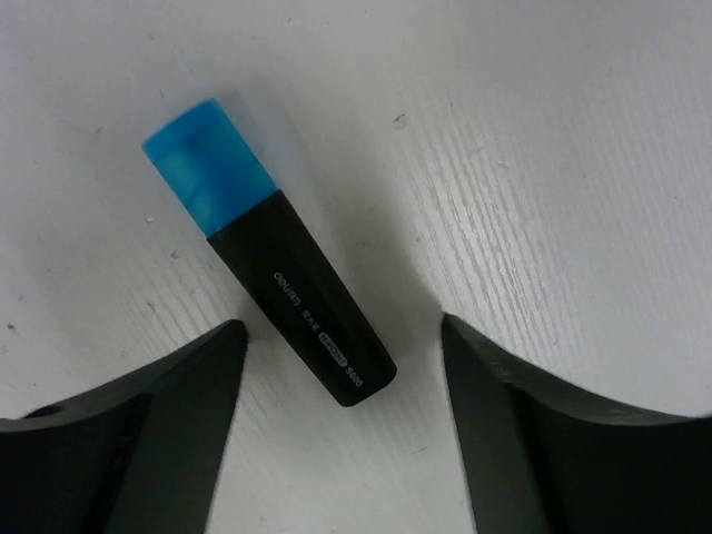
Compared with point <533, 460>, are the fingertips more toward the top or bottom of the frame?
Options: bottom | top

top

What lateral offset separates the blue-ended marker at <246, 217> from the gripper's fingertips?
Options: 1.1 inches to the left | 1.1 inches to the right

1.1 inches to the left

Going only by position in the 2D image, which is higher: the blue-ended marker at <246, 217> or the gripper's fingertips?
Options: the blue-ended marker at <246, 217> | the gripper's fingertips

the blue-ended marker at <246, 217>

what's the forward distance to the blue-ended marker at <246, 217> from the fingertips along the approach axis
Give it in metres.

0.012 metres

